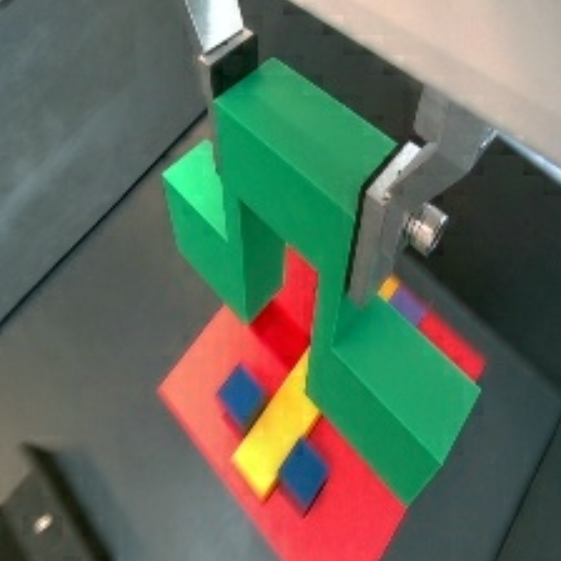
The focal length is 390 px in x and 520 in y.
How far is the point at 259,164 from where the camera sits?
0.138 metres

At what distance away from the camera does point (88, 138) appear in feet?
1.666

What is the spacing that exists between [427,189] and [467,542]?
375 mm

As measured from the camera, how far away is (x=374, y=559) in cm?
32.6

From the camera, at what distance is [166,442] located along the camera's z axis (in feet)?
1.377

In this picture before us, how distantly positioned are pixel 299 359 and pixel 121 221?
0.292m

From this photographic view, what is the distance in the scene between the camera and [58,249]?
0.498 metres

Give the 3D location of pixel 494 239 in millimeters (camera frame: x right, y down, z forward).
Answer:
(213, -31, 390)

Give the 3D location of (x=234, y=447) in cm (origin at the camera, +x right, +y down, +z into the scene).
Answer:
(-4.4, 11.8, 36.4)

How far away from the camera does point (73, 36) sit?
0.493m

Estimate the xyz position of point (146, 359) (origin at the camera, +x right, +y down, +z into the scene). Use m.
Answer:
(-0.157, 0.070, 0.454)

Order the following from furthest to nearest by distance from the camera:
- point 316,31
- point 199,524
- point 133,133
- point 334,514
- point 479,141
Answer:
point 133,133, point 316,31, point 199,524, point 334,514, point 479,141

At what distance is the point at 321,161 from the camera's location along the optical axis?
0.412 feet

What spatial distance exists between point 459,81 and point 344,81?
1.312 feet

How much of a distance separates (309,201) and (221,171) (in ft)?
0.164

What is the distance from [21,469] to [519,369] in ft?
1.822

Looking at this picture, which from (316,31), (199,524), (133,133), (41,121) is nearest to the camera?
(199,524)

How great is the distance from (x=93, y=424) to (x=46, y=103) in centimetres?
30.3

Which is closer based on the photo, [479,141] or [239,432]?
[479,141]

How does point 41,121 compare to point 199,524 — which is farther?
point 41,121

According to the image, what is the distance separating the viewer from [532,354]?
1.387ft

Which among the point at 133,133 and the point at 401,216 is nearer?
the point at 401,216

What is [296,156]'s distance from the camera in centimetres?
12.7
